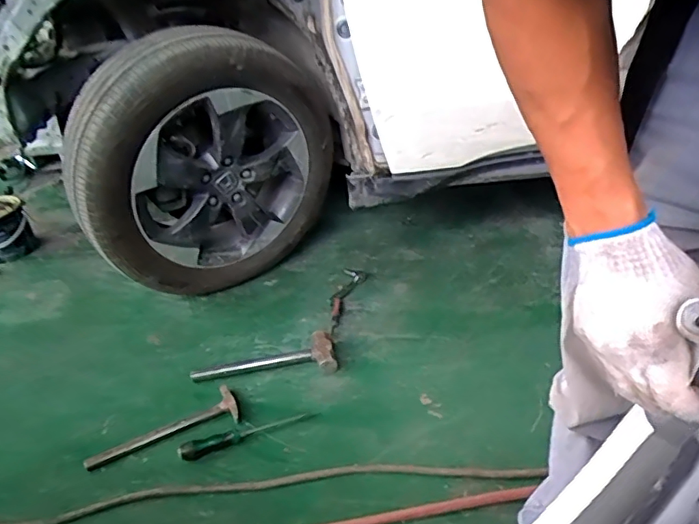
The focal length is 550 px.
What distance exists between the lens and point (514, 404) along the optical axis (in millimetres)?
1110

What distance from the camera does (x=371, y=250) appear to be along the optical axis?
1.616 m

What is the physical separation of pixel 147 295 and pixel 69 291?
0.195 meters

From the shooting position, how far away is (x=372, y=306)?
1394 mm

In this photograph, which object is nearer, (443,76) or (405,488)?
(405,488)

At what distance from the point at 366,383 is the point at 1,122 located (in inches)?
37.95

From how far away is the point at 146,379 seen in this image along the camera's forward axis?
3.890ft

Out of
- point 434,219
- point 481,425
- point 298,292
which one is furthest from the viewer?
point 434,219

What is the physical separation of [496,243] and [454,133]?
0.445 metres

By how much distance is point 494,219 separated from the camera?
165.2cm

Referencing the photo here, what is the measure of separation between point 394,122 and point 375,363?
21.56 inches

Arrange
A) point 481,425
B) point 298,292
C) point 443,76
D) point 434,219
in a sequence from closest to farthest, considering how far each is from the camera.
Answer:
point 481,425 < point 443,76 < point 298,292 < point 434,219

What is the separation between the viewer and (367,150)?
1328 mm

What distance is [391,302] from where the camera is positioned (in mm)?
1409

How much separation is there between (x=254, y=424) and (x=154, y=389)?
0.237m

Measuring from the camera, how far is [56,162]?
1526mm

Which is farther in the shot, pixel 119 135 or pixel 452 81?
pixel 452 81

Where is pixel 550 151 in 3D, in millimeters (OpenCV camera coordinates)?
(151, -83, 411)

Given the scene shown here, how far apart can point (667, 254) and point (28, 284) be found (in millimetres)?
1476

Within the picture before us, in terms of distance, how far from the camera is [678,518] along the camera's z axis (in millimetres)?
386

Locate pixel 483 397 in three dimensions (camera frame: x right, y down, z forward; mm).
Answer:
(280, 283, 1142)

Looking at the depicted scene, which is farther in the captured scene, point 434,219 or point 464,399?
point 434,219

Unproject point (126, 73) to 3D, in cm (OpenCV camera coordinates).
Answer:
(-42.7, -36.0, 104.7)
